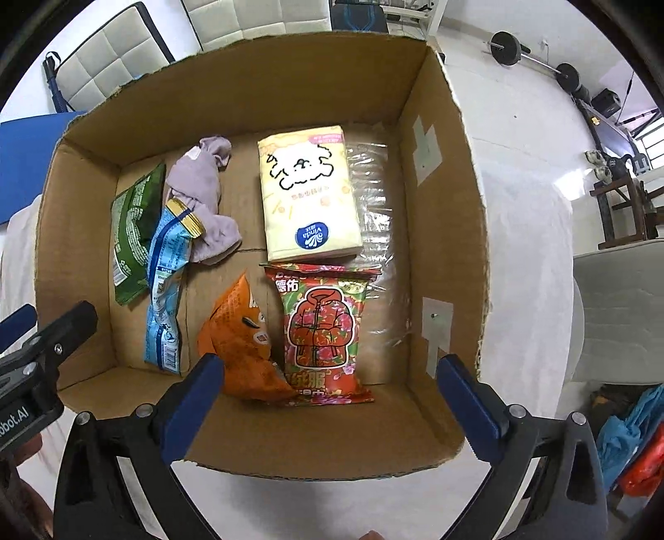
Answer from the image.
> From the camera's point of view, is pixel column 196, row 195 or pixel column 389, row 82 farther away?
I think pixel column 196, row 195.
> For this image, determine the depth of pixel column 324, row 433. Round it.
Approximately 14 cm.
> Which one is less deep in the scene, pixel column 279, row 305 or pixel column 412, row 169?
It's pixel column 412, row 169.
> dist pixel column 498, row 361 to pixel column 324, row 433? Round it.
That's roughly 18 cm.
